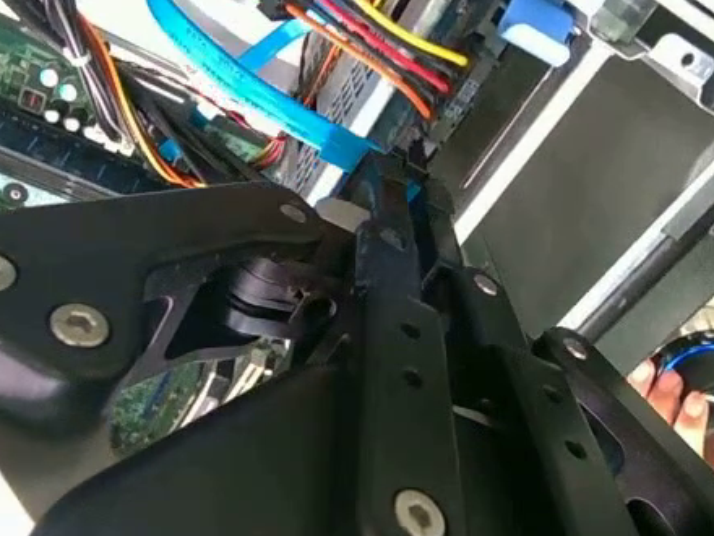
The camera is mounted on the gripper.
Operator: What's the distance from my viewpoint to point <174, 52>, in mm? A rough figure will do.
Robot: approximately 296 millimetres
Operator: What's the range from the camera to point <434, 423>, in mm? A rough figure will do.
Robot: approximately 76 millimetres
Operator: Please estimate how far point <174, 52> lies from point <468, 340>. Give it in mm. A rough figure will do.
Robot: approximately 240 millimetres
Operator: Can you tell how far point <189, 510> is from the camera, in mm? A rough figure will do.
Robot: approximately 62 millimetres
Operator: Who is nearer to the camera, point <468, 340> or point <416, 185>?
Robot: point <468, 340>
